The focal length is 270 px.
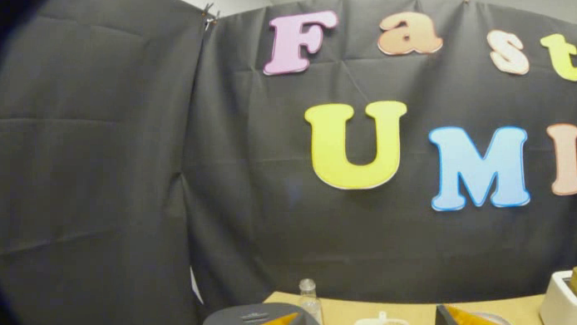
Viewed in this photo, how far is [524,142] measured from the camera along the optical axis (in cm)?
68.1

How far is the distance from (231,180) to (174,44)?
2.513ft

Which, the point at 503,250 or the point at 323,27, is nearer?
the point at 503,250

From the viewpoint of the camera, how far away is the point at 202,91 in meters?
1.092

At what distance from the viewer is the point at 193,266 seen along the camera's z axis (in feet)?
3.450

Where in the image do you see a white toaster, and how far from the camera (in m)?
[573,312], 0.225 m

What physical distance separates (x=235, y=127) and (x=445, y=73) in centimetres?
82.4

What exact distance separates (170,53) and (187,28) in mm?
194

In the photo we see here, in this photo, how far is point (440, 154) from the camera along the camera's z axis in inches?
31.05

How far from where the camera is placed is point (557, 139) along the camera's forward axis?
616 millimetres

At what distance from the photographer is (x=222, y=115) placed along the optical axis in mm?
1052

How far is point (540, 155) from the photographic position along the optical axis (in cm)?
65.3

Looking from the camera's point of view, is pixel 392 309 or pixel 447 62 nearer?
pixel 392 309

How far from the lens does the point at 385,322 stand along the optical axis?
24.02 inches

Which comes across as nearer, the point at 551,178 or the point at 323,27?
the point at 551,178

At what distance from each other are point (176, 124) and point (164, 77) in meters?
0.240

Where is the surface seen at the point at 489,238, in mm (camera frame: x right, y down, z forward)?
(694, 303, 704)

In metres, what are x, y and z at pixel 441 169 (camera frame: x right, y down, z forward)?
(0.507, 0.022, 0.784)

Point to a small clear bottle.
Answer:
(309, 295)
